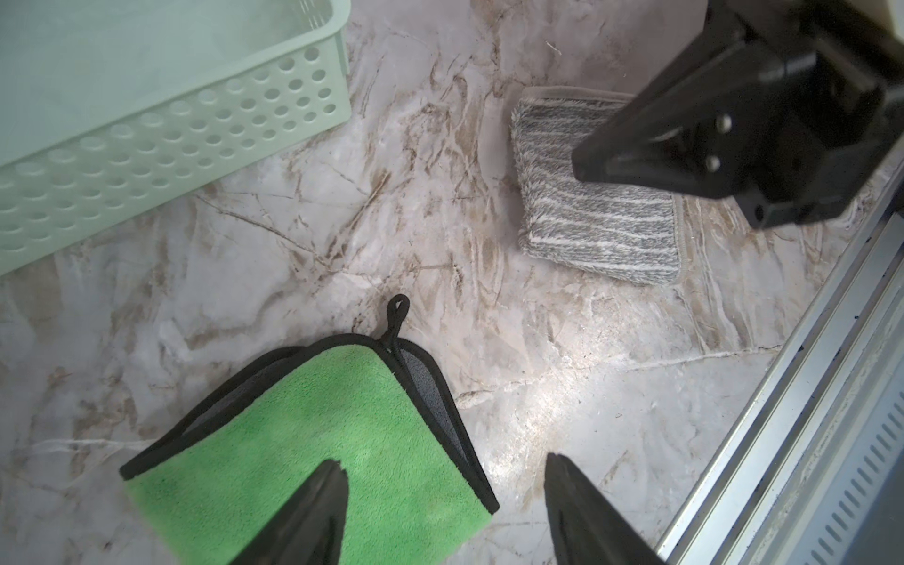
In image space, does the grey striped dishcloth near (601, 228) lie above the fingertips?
yes

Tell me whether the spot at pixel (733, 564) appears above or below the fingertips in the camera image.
below

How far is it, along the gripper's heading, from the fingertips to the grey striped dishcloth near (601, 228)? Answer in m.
0.175

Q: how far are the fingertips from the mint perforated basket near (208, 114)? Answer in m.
0.205

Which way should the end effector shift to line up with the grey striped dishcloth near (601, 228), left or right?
right

